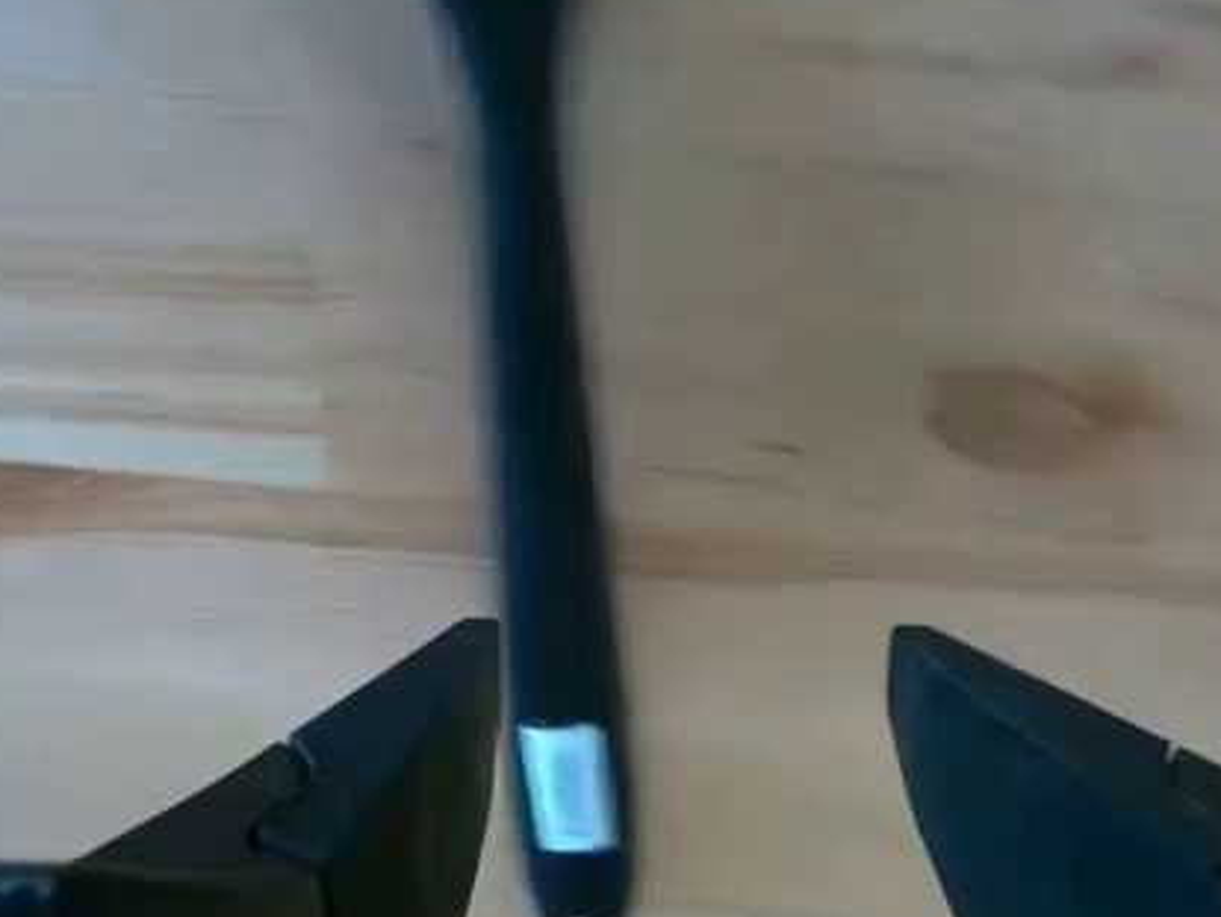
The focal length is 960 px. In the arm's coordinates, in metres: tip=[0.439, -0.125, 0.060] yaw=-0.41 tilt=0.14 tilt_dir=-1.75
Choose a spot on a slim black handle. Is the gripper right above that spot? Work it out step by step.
Slim black handle: at (538, 523)
Spot straight below the gripper: (654, 479)
Offset right in the image ≈ -0.018 m
Offset up in the image ≈ -0.004 m
Image right, in the arm's axes = (cos(yaw), sin(yaw)) = (cos(-0.41), sin(-0.41)) = (0.917, -0.399)
Image up, in the arm's axes = (-sin(yaw), cos(yaw)) = (0.399, 0.917)
Move = offset right × image right + offset up × image up = -0.018 × (0.917, -0.399) + (-0.004) × (0.399, 0.917) = (-0.018, 0.004) m
Target = tip + move = (0.439, -0.125) + (-0.018, 0.004) = (0.421, -0.121) m
Length of the move = √((-0.018)² + 0.004²) = 0.018 m
Lined up (within 0.02 m)? 0.018 < 0.02, so yes
